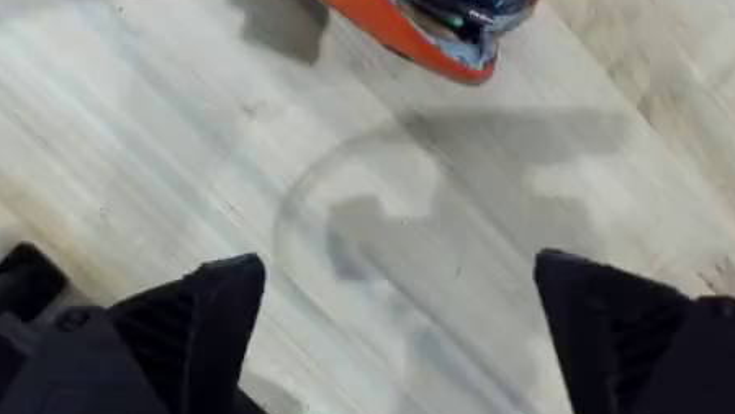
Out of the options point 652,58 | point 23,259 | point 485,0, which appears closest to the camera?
point 485,0

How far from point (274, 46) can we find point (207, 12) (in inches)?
2.09

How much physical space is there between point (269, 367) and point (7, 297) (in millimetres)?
195

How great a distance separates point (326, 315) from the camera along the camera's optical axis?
0.481 metres

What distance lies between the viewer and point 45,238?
48.0 centimetres

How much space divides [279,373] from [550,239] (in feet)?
0.803

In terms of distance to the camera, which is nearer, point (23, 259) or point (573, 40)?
point (573, 40)

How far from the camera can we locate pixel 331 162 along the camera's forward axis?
45.8cm

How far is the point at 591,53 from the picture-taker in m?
0.433

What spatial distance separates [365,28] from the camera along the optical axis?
391 mm

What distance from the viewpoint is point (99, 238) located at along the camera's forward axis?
478mm

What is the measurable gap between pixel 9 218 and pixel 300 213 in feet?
0.745

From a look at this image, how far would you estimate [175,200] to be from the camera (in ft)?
1.540

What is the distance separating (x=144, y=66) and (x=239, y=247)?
0.151 m

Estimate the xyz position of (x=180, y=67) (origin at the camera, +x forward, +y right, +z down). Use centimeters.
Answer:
(45.0, -13.7, -10.2)

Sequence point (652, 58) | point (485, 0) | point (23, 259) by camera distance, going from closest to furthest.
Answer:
point (485, 0) < point (652, 58) < point (23, 259)

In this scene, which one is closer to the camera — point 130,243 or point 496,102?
point 496,102

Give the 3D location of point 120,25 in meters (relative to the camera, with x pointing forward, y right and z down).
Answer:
(0.447, -0.179, -0.132)

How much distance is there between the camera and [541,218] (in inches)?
18.00

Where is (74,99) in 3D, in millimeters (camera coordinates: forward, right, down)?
(459, -217, -80)

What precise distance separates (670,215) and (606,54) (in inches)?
5.23

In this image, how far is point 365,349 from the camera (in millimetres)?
484

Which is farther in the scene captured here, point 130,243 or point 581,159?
point 130,243
